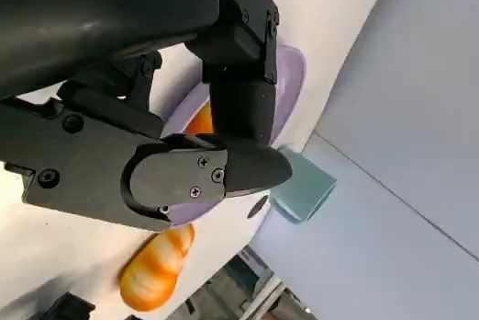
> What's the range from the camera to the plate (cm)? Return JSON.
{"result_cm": 36.1}
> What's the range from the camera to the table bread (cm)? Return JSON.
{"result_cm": 35.4}
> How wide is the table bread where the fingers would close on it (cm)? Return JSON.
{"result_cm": 5.1}
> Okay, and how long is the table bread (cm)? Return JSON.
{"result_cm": 10.1}
